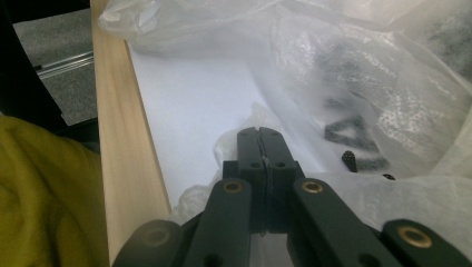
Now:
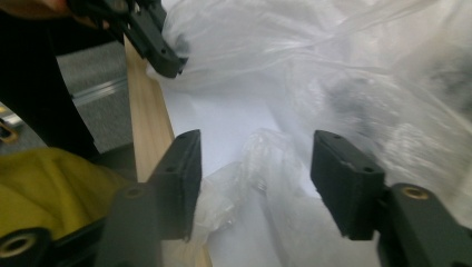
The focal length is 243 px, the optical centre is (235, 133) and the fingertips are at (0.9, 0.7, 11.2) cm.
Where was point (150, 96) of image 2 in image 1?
[119, 63]
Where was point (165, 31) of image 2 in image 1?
out of view
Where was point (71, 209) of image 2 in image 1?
[29, 183]
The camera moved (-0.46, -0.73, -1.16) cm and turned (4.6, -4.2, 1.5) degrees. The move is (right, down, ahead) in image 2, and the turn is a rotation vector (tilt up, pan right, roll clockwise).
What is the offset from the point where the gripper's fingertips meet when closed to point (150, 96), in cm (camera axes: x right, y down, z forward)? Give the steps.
Match in image 1: (119, 63)
Lens distortion: small
With the camera's turn undone = (119, 63) rotated by (-4.6, 4.2, -1.5) degrees = (141, 88)
Disparity in x = 141 - 150 = -9 px, too small to triangulate
Depth by eye ≈ 19.7 cm
Right of the camera = (x - centre x) · depth / focal length = (150 - 235) · 19.7 / 243 = -6.9 cm
Down from the camera = (y - centre y) · depth / focal length = (96 - 133) · 19.7 / 243 = -3.0 cm
Offset = (right, down, depth) - fingertips = (-6.9, -3.0, 19.7) - (0.9, 0.7, 11.2) = (-7.8, -3.7, 8.5) cm
Between the fingers? no
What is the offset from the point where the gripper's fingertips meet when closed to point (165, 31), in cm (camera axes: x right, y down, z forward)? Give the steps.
Match in image 1: out of view, so can't triangulate
Depth by eye ≈ 15.8 cm
Right of the camera = (x - centre x) · depth / focal length = (165 - 235) · 15.8 / 243 = -4.6 cm
Down from the camera = (y - centre y) · depth / focal length = (31 - 133) · 15.8 / 243 = -6.6 cm
Offset = (right, down, depth) - fingertips = (-4.6, -6.6, 15.8) - (0.9, 0.7, 11.2) = (-5.5, -7.3, 4.6) cm
Between the fingers? no
